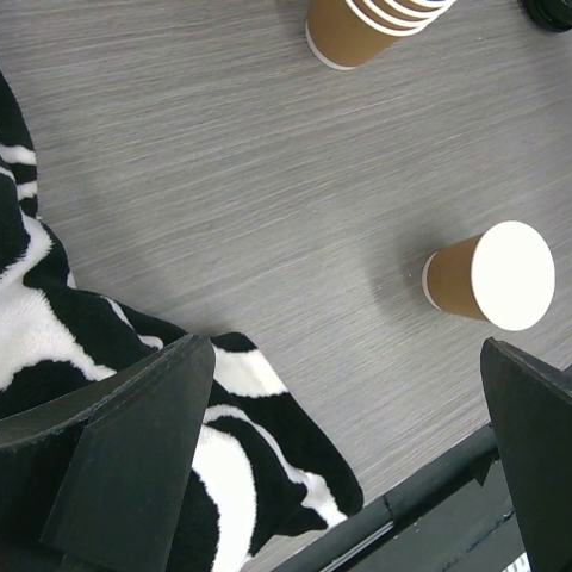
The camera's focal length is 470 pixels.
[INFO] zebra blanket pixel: (44, 322)
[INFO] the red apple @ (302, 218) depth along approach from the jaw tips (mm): can't see any red apple
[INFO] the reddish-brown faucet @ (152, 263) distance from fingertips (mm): no reddish-brown faucet in view
